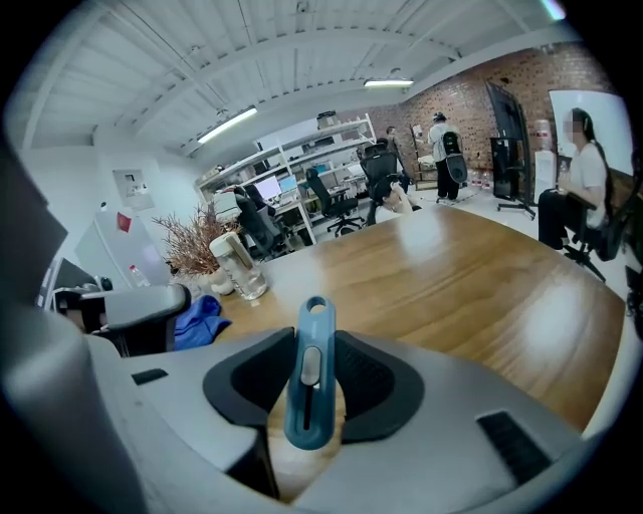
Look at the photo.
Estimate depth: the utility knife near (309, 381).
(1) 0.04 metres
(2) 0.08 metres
2
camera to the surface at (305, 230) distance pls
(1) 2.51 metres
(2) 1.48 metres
1
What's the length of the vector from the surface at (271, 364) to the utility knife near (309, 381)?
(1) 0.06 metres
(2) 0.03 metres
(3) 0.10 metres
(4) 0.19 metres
2
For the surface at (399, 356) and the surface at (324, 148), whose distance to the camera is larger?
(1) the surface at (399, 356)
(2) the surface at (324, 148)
2
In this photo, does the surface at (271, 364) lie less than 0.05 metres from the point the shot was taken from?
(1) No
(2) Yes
1
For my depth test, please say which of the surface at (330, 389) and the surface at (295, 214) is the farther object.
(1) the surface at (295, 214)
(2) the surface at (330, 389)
1
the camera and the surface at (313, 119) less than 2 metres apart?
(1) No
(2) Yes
1
